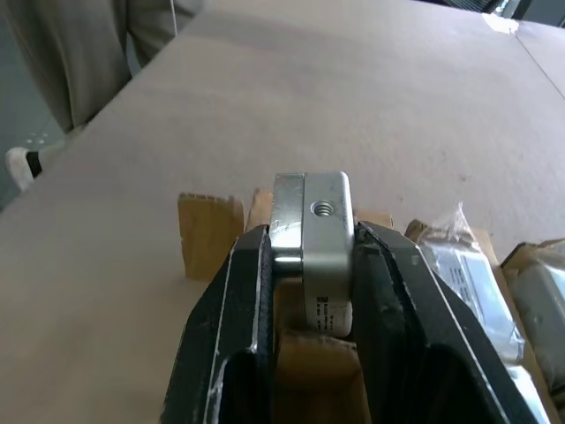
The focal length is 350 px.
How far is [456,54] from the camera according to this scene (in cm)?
37.6

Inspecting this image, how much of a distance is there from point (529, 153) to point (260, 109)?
199mm

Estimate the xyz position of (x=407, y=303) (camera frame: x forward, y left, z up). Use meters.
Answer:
(0.063, -0.023, -0.017)

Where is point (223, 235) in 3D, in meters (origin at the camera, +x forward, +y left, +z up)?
(0.138, 0.021, -0.009)

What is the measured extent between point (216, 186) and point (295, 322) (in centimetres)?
11.4

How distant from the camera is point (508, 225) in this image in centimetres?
19.9

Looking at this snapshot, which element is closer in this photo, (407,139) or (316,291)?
(316,291)

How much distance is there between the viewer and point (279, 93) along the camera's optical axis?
0.272 metres

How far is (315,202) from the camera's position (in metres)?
0.096

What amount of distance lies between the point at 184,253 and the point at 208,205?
0.027 meters

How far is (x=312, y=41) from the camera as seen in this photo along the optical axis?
34.8 centimetres

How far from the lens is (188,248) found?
0.143m

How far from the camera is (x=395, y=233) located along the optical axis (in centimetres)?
8.7

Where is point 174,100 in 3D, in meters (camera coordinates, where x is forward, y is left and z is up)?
(0.250, 0.074, 0.080)

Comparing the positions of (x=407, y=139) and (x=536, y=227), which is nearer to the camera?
(x=536, y=227)

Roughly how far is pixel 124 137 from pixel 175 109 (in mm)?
43

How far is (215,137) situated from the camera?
22.6 cm

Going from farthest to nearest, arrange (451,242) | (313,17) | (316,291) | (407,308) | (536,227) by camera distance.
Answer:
(313,17) > (536,227) > (451,242) > (316,291) > (407,308)

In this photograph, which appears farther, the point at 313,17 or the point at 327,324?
the point at 313,17

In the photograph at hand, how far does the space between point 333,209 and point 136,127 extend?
0.176 meters

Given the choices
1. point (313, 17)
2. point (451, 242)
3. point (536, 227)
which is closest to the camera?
point (451, 242)

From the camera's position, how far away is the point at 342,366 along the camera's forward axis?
94 mm

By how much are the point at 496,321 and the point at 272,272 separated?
7.4 cm
